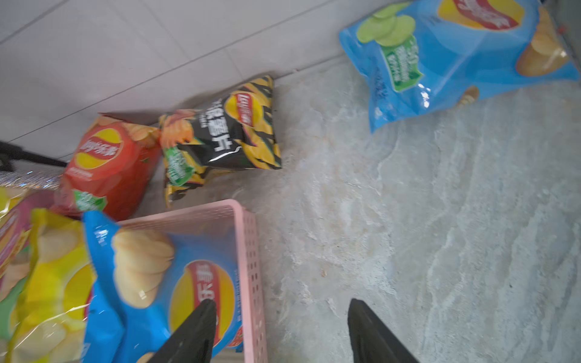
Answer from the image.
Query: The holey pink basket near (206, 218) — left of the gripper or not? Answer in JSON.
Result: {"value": true}
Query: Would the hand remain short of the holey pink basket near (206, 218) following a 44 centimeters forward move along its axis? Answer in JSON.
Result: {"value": false}
